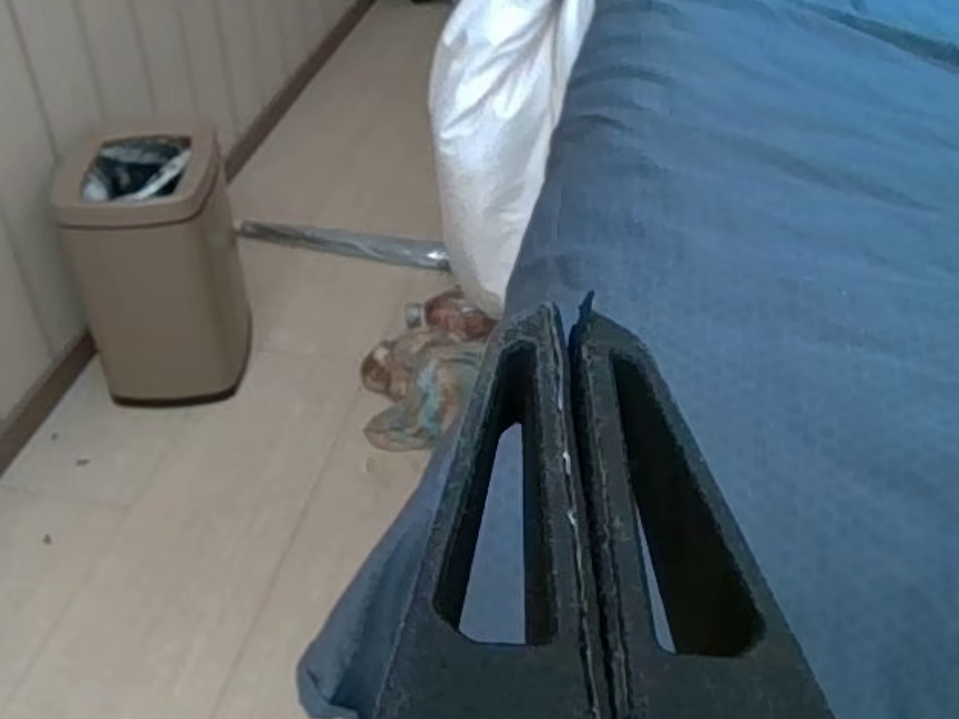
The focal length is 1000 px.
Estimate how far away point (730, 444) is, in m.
0.36
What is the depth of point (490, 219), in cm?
96.5
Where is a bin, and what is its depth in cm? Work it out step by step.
Position in the image: (152, 245)
Edges: (125, 126), (178, 401)
Span in the image = sqrt((178 - 125)^2 + (401 - 126)^2) = 280 px
Real span: about 29.5 cm
Distance from the camera = focal length * real span / span in the image = 1000 * 29.5 / 280 = 105.4 cm
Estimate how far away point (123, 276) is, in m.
0.98
